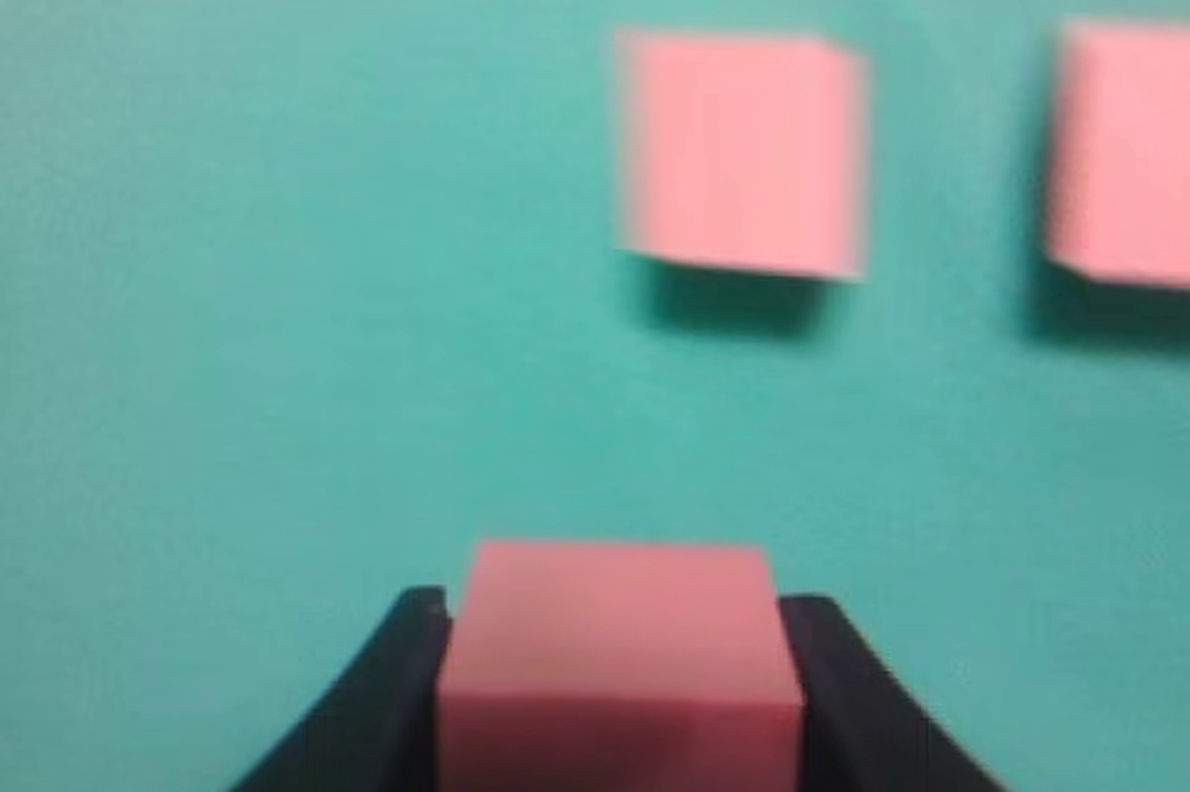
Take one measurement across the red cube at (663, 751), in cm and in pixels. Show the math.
Real size ≈ 2.9 cm
Endpoints: (438, 751), (798, 751)
Size in the image = 798 - 438 = 360 px
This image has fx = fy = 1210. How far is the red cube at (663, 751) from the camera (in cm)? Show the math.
Distance = focal length × real size / size in the image = 1210 × 2.9 / 360 = 9.7 cm
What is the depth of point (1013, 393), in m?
0.194
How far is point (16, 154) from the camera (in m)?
0.220
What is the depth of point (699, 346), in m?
0.203
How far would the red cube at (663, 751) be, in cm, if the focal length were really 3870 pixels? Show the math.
Distance = focal length × real size / size in the image = 3870 × 2.9 / 360 = 31.2 cm
